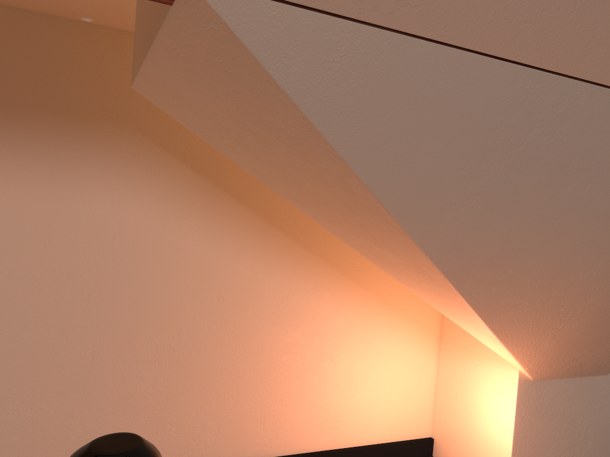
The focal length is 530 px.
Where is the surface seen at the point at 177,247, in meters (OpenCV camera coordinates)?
(-0.54, -0.01, 2.22)

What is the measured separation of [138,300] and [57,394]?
47cm

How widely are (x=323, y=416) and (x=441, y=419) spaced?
68 cm

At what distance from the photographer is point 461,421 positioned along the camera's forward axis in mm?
2664

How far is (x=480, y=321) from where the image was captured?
1.91m

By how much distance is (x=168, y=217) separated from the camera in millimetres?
2199

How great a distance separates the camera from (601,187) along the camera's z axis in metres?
1.56

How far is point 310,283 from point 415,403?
0.93 metres

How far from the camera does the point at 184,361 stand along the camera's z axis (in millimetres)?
2273

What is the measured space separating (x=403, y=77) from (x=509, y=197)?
547mm

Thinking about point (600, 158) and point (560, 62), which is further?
point (600, 158)

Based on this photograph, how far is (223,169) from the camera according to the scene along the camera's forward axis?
7.51 ft

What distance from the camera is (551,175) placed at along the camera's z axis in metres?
1.47

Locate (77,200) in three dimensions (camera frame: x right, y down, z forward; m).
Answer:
(-0.88, -0.19, 2.05)

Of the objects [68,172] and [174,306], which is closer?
[68,172]

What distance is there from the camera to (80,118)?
2048mm

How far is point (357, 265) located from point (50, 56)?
158 centimetres

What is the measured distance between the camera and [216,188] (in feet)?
7.47

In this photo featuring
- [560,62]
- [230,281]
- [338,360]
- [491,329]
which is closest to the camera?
[560,62]

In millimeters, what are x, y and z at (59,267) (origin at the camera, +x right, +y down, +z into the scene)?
(-947, 69, 2040)

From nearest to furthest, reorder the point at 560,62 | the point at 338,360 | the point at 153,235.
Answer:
the point at 560,62 < the point at 153,235 < the point at 338,360

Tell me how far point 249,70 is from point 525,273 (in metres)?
1.18
